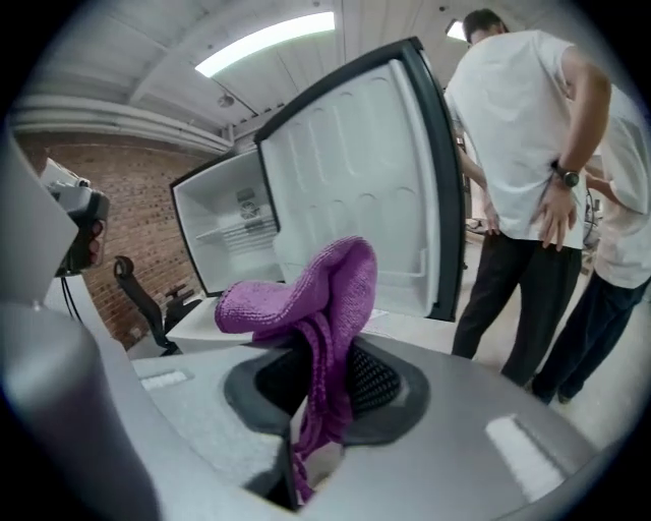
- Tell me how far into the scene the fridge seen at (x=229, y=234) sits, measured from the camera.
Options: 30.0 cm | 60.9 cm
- 60.9 cm
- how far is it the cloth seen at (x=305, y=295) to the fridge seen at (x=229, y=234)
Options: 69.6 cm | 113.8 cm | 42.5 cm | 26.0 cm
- 69.6 cm
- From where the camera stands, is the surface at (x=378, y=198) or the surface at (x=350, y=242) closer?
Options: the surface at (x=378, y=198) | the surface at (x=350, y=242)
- the surface at (x=350, y=242)
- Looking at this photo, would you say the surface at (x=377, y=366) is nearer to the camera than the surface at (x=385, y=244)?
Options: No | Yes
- Yes
